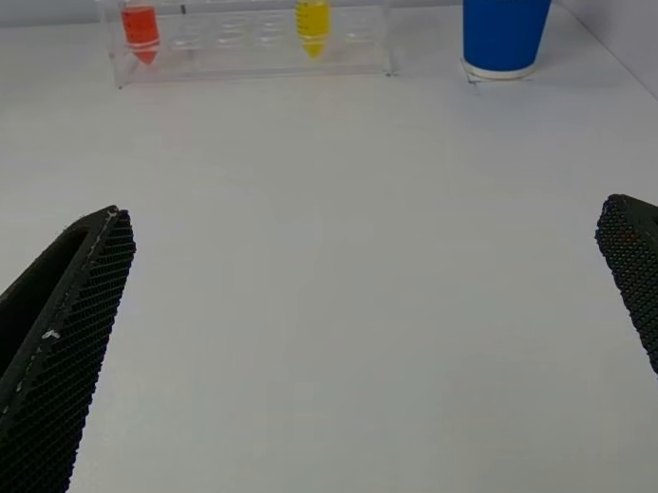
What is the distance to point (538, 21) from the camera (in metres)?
0.474

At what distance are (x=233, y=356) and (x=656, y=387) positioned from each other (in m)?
0.183

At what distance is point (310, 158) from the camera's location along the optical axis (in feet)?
1.371

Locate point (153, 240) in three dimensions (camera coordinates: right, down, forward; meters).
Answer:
(-0.101, -0.004, 0.354)

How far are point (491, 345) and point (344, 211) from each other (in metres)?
0.126

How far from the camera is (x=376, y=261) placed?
1.091 feet

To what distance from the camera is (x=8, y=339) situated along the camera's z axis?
0.300 ft

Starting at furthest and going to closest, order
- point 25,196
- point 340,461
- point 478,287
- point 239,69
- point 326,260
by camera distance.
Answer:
point 239,69
point 25,196
point 326,260
point 478,287
point 340,461

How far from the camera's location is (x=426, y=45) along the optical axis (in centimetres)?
57.0

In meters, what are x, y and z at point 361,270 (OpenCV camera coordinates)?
(0.017, 0.013, 0.326)

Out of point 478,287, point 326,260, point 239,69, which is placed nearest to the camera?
point 478,287

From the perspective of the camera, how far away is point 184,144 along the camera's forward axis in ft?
1.449

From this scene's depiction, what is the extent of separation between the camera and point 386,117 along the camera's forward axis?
46.1 cm

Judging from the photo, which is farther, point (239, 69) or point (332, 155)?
point (239, 69)

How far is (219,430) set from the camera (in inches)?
9.89

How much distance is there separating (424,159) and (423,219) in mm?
67

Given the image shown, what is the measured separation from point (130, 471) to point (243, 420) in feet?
0.156

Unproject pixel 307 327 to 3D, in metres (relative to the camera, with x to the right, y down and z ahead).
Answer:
(-0.011, 0.039, 0.296)

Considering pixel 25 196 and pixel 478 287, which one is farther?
pixel 25 196

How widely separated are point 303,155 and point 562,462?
25.7cm

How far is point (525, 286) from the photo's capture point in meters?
0.312

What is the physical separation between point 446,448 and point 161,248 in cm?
19.2

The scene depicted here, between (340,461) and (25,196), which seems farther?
(25,196)
